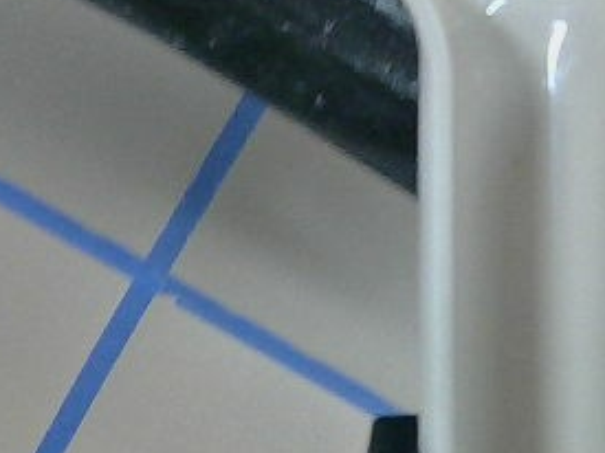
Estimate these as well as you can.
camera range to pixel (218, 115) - 386 millimetres
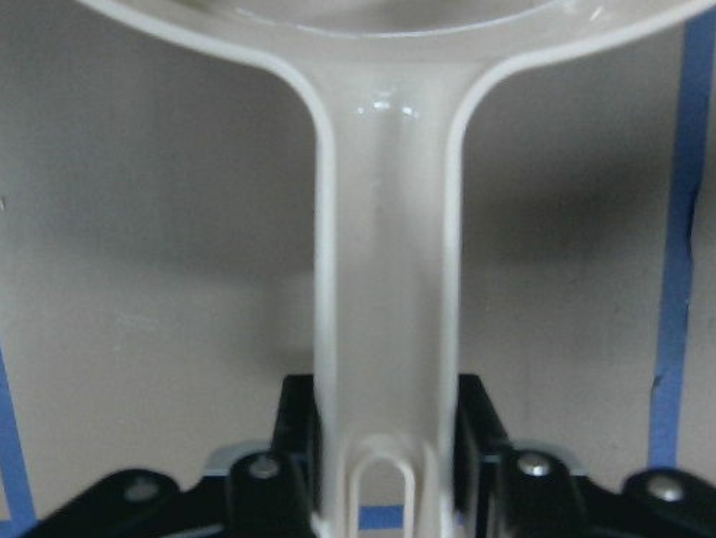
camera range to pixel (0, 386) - 234 millimetres
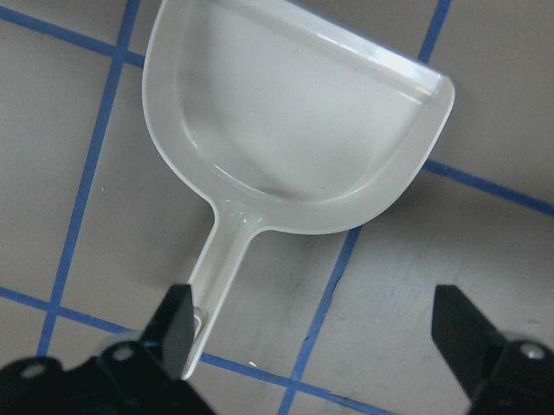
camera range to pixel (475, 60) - 339 millimetres
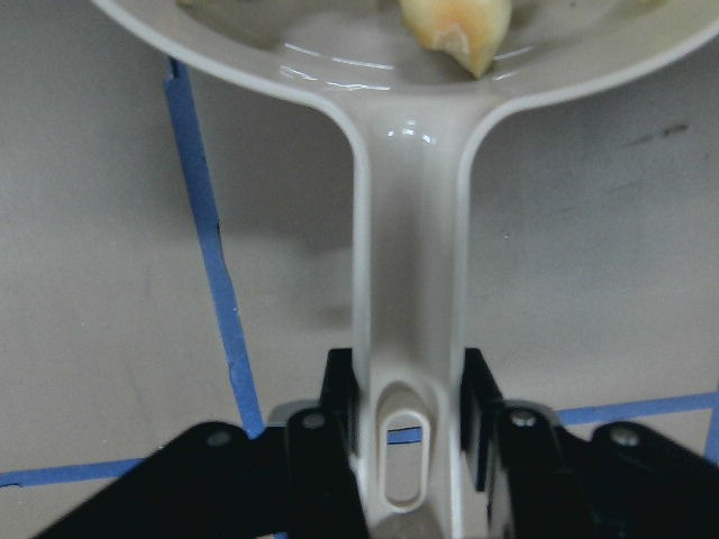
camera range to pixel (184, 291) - 225 millimetres
